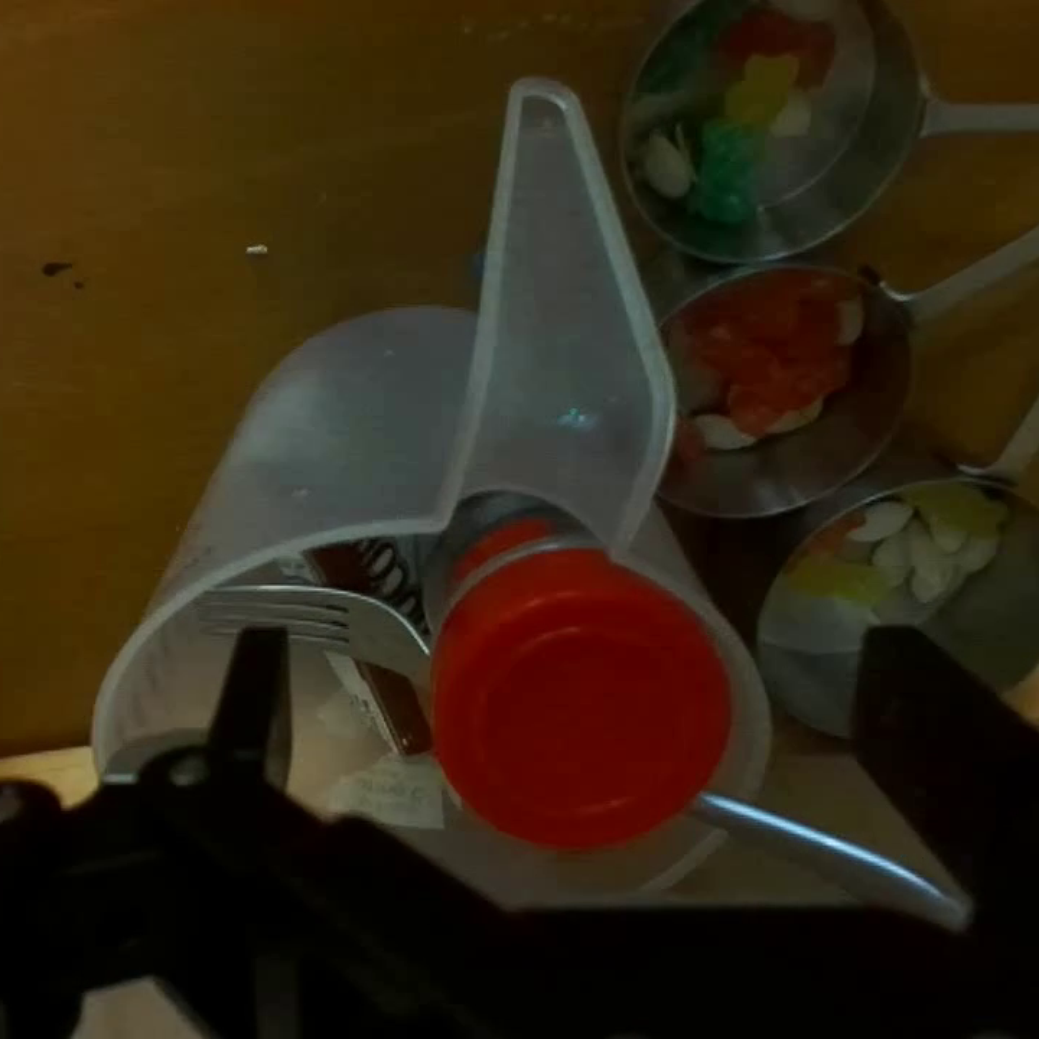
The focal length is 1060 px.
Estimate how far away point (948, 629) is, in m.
0.336
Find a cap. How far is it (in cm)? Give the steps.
Position in the image: (582, 736)
Edges: (434, 705), (728, 690)
Span in pixels = √((728 − 434)² + (705 − 690)²) = 294 px
Actual span ≈ 5.0 cm
Depth = focal length × actual span / span in pixels = 1060 × 5.0 / 294 = 18.0 cm
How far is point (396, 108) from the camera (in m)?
0.259
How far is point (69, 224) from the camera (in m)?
0.278
